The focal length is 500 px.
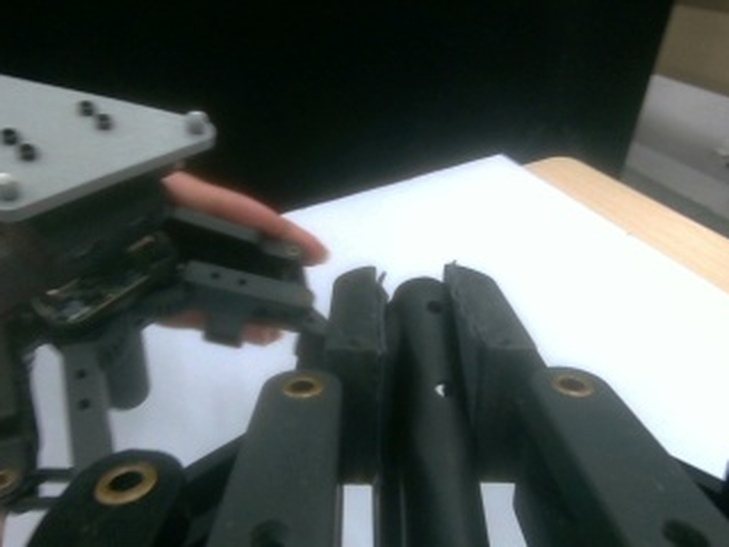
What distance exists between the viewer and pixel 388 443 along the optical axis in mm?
82

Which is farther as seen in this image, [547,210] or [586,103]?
[586,103]

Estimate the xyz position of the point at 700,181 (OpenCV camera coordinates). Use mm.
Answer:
(1194, -328, 1744)

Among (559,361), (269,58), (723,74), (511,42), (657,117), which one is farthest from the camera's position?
(657,117)

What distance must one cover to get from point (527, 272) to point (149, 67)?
747mm

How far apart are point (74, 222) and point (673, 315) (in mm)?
381

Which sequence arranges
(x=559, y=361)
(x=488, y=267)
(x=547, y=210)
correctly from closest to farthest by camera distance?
(x=559, y=361) → (x=488, y=267) → (x=547, y=210)

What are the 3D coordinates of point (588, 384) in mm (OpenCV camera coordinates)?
(31, 16, 69)

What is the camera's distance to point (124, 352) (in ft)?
0.55

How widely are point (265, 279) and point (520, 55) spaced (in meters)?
1.43

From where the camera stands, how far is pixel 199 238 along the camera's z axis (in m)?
0.19

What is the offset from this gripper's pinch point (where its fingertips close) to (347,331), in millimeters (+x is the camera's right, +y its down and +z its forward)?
(-12, 1, -32)

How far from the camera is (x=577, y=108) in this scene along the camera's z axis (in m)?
1.42

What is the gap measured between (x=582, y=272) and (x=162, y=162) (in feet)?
1.18

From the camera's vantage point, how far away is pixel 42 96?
13.2 cm

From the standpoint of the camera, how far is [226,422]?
314mm

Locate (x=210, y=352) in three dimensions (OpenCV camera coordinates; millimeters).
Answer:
(-113, 58, 365)

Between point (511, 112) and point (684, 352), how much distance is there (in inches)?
50.58

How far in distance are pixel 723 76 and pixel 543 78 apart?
572mm

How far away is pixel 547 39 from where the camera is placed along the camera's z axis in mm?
1386

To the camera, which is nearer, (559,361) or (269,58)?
(559,361)

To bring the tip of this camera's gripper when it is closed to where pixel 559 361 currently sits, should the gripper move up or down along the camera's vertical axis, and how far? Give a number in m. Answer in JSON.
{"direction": "down", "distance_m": 0.051}

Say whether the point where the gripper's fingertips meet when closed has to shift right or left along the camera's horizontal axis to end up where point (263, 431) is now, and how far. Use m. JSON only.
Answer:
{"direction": "left", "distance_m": 0.022}

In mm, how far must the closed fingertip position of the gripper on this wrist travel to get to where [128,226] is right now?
95

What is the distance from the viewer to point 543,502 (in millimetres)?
65

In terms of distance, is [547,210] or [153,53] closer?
[547,210]

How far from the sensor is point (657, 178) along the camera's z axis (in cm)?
178.5
